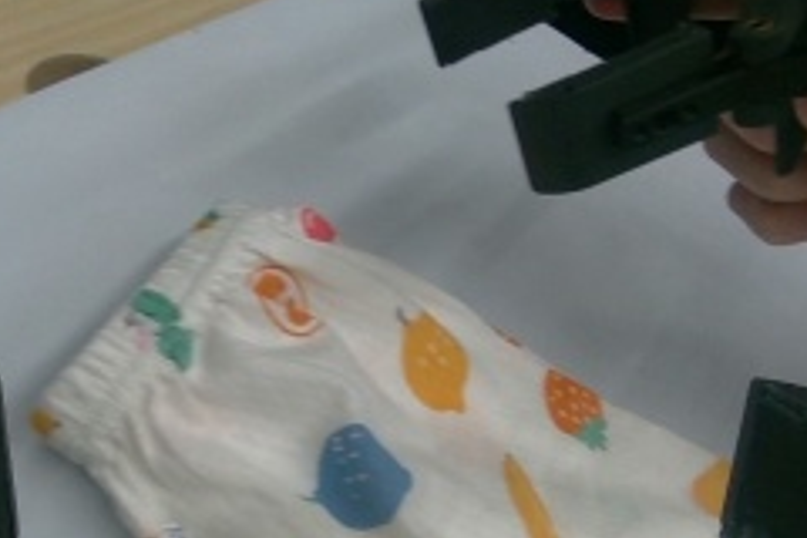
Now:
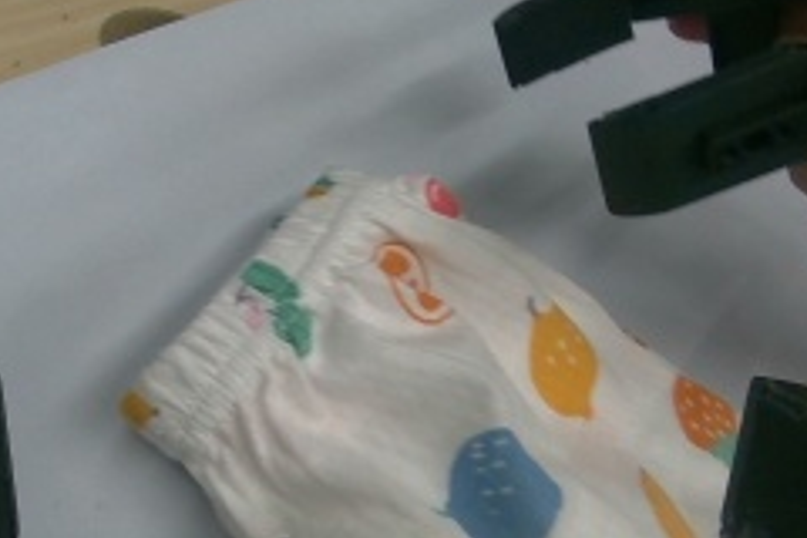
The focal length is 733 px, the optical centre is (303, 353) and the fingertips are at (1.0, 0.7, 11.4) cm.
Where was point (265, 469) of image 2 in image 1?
[153, 469]
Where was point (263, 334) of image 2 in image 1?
[148, 353]
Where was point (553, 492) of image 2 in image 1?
[402, 476]
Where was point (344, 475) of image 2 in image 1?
[218, 470]
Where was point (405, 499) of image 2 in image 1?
[273, 488]
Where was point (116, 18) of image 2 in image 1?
[41, 65]
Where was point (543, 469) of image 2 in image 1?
[394, 457]
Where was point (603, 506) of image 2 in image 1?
[454, 486]
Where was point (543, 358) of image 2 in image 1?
[415, 360]
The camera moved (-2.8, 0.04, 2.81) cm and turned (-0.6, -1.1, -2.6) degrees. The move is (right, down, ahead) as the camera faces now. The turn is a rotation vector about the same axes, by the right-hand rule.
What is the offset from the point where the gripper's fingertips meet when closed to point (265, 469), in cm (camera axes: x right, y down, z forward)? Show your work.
In image 1: (153, 469)
Lens distortion: small
With the camera's turn undone = (153, 469) rotated by (0.6, 1.1, 2.6) degrees = (163, 454)
Disparity in x = 163 - 265 = -102 px
Pixels from centre = 163 - 303 = -140 px
Depth = (focal length · move right - pixels from centre · move ahead) / disparity = (733 · (-2.8) - (-140) · 2.81) / (-102) = (-2052.4 - (-393.4)) / (-102) = -1659 / (-102) = 16.3 cm
Right of the camera = (x - centre x) · depth / focal length = (265 - 303) · 16.3 / 733 = -0.8 cm
Down from the camera = (y - centre y) · depth / focal length = (469 - 353) · 16.3 / 733 = 2.6 cm
From the fingertips = (right, down, depth) - fingertips = (-0.8, 2.6, 16.3) - (1.0, 0.7, 11.4) = (-1.8, 1.9, 4.9) cm
Between the fingers? no
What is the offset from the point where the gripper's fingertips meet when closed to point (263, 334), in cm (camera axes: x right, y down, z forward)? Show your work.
In image 1: (148, 353)
Lens distortion: small
With the camera's turn undone = (148, 353) rotated by (0.6, 1.1, 2.6) degrees = (163, 339)
Disparity in x = 163 - 263 = -100 px
Pixels from centre = 163 - 303 = -140 px
Depth = (focal length · move right - pixels from centre · move ahead) / disparity = (733 · (-2.8) - (-140) · 2.81) / (-100) = (-2052.4 - (-393.4)) / (-100) = -1659 / (-100) = 16.6 cm
Right of the camera = (x - centre x) · depth / focal length = (263 - 303) · 16.6 / 733 = -0.9 cm
Down from the camera = (y - centre y) · depth / focal length = (334 - 353) · 16.6 / 733 = -0.4 cm
From the fingertips = (right, down, depth) - fingertips = (-0.9, -0.4, 16.6) - (1.0, 0.7, 11.4) = (-1.9, -1.1, 5.2) cm
Between the fingers? no
